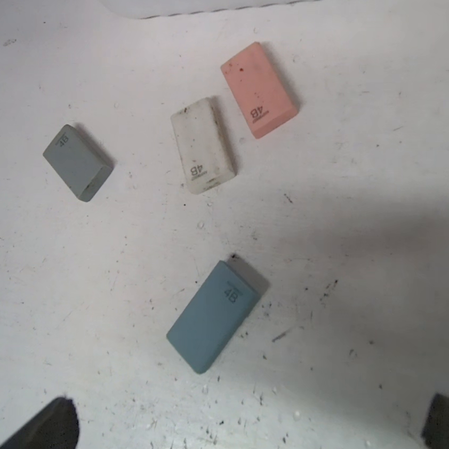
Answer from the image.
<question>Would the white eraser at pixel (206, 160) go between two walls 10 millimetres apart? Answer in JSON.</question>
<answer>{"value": false}</answer>
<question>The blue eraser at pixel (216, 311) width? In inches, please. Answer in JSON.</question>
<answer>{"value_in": 1.0}</answer>
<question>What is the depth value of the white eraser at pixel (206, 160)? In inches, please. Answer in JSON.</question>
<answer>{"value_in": 7.4}</answer>
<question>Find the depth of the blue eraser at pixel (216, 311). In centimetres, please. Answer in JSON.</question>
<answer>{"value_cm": 16.9}</answer>
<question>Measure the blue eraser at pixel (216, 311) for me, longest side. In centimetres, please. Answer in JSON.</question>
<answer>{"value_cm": 4.5}</answer>
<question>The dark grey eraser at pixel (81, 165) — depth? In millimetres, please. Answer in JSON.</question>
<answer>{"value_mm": 216}</answer>
